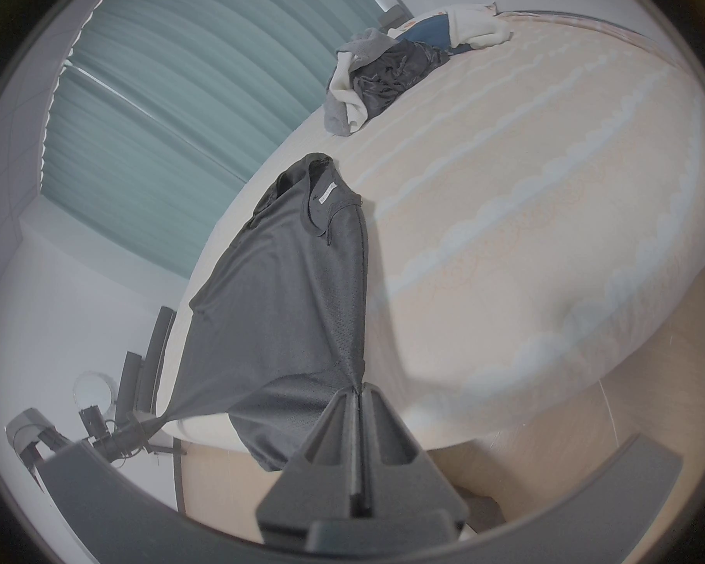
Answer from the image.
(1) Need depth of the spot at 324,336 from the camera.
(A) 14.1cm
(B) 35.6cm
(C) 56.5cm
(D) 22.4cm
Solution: (A) 14.1cm
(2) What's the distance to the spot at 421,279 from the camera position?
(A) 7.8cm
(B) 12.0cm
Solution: (B) 12.0cm
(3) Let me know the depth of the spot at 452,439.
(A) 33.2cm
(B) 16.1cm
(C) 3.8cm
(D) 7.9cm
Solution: (D) 7.9cm
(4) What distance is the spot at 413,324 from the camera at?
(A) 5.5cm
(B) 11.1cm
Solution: (B) 11.1cm
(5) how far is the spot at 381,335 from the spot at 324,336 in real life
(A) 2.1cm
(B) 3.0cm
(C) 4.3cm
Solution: (C) 4.3cm
